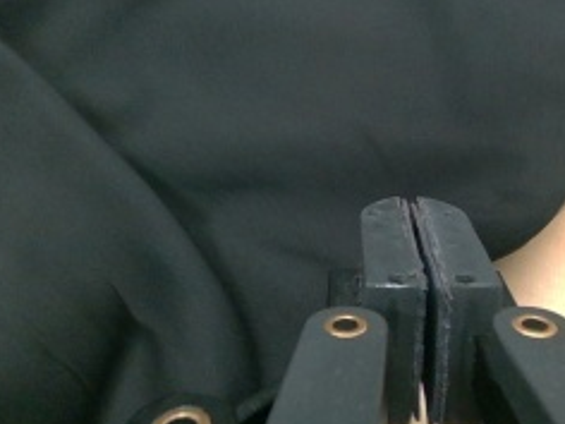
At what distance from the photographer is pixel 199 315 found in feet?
0.589

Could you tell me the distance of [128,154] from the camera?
0.716 ft

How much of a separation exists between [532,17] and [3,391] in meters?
0.236

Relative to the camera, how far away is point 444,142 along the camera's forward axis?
188 mm

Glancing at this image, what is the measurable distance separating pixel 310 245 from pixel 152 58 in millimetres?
114

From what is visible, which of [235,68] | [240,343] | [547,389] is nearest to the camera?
[547,389]

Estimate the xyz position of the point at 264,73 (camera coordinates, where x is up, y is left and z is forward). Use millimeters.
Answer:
(58, 7, 218)

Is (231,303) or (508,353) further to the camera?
(231,303)

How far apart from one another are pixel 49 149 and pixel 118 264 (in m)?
0.063

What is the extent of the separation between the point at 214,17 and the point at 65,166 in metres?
0.089

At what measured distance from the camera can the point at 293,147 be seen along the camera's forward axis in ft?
0.648

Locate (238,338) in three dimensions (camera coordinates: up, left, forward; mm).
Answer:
(-41, 14, 173)

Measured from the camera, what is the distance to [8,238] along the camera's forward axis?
0.692ft

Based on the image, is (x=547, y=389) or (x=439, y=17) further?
(x=439, y=17)

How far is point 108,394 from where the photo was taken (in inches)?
7.08

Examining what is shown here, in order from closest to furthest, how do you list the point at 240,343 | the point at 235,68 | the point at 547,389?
1. the point at 547,389
2. the point at 240,343
3. the point at 235,68

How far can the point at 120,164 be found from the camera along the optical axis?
21.3 cm

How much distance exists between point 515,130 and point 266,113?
0.096m

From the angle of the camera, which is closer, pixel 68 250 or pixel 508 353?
pixel 508 353

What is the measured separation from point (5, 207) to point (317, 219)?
12.1 cm

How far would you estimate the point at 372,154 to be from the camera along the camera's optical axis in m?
0.193

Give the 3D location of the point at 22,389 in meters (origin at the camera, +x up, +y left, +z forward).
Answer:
(-0.056, 0.081, 0.180)

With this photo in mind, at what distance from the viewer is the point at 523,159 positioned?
179 millimetres
